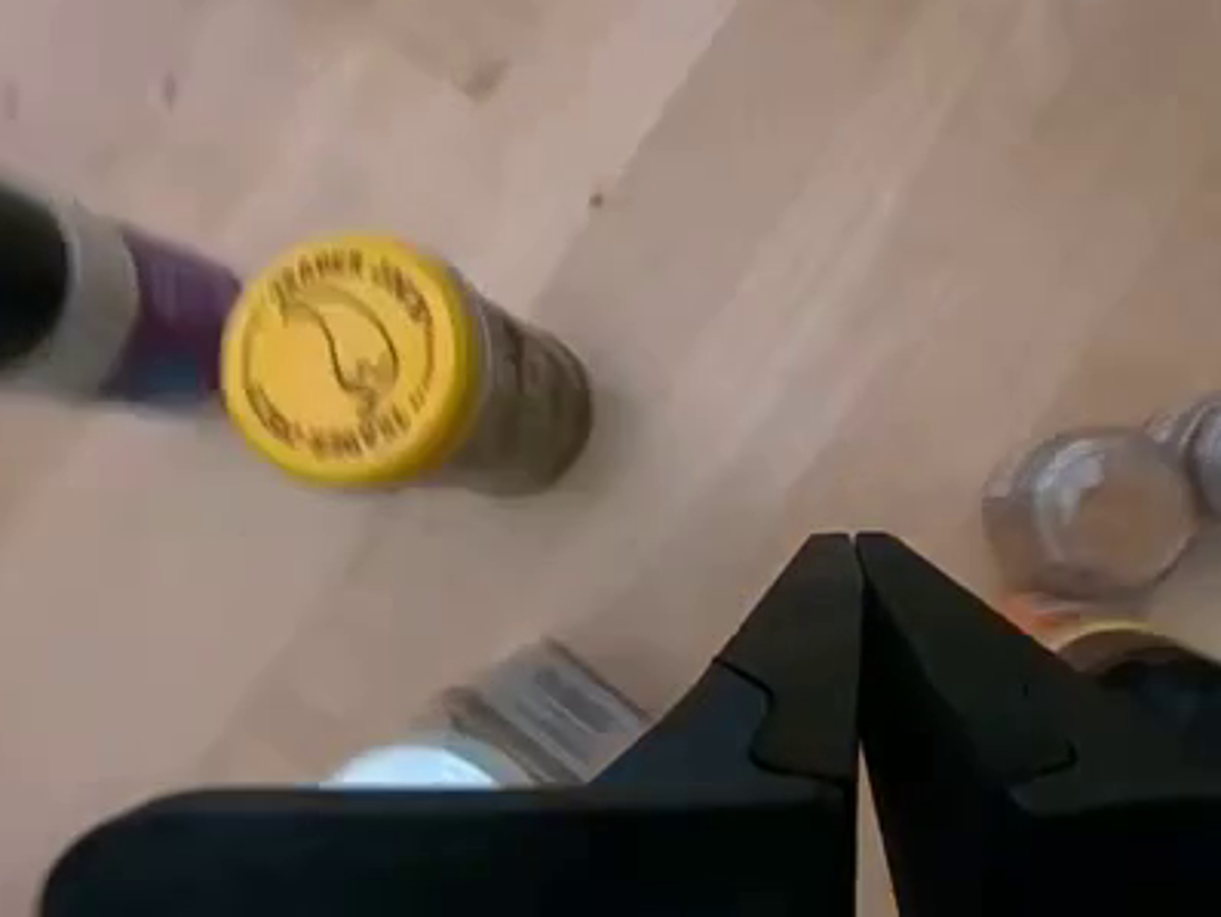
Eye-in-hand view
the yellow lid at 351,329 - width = 0.047 meters
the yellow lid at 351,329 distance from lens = 0.182 meters
